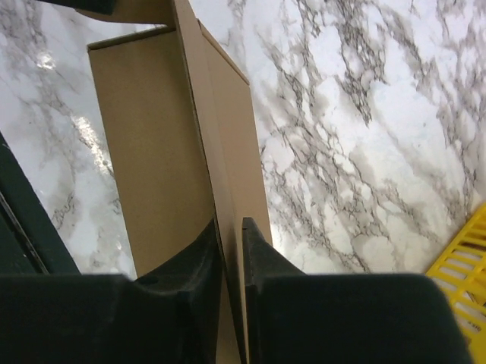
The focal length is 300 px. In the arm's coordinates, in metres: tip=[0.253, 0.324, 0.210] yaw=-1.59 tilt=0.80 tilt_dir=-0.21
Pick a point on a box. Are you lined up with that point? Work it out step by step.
Box: pixel (175, 98)
Where the gripper would land if lowered vertically: (206, 186)
Gap right in the picture ~ -0.026 m
Gap up in the picture ~ 0.062 m
Picture right, in the arm's axes = (cos(yaw), sin(yaw)) = (cos(-1.59), sin(-1.59)) = (-0.019, -1.000)
Picture up, in the arm's axes = (-sin(yaw), cos(yaw)) = (1.000, -0.019)
Move = gap right * picture right + gap up * picture up = -0.026 * (-0.019, -1.000) + 0.062 * (1.000, -0.019) = (0.062, 0.025) m
Target = tip + move = (0.253, 0.324) + (0.062, 0.025) = (0.315, 0.349) m
Length of the move = sqrt(0.062**2 + 0.025**2) = 0.067 m
Lined up (within 0.02 m)? 0.067 >= 0.02, so no
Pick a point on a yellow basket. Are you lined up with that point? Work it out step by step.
Yellow basket: pixel (458, 271)
Where the gripper would land if lowered vertically: (206, 186)
Gap right in the picture ~ 0.297 m
Gap up in the picture ~ -0.106 m
Picture right, in the arm's axes = (cos(yaw), sin(yaw)) = (cos(-1.59), sin(-1.59)) = (-0.019, -1.000)
Picture up, in the arm's axes = (-sin(yaw), cos(yaw)) = (1.000, -0.019)
Move = gap right * picture right + gap up * picture up = 0.297 * (-0.019, -1.000) + (-0.106) * (1.000, -0.019) = (-0.112, -0.295) m
Target = tip + move = (0.253, 0.324) + (-0.112, -0.295) = (0.141, 0.029) m
Length of the move = sqrt((-0.112)**2 + (-0.295)**2) = 0.316 m
Lined up (within 0.02 m)? 0.316 >= 0.02, so no
